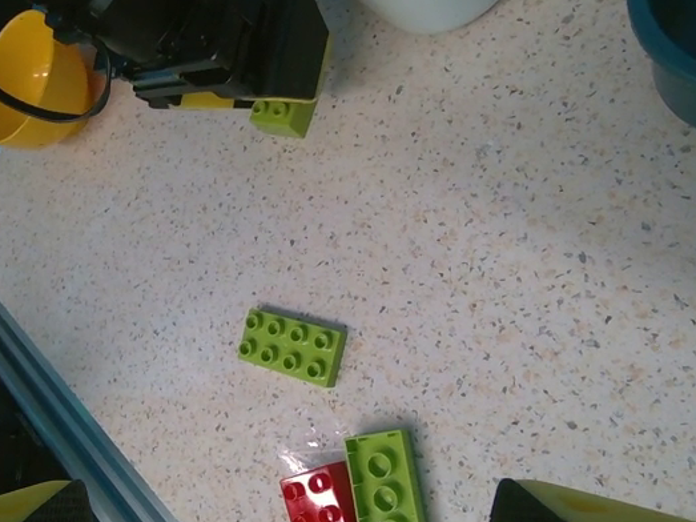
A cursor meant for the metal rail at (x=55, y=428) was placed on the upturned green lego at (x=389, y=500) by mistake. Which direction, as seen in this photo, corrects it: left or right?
left
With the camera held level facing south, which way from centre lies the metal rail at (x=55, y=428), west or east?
east
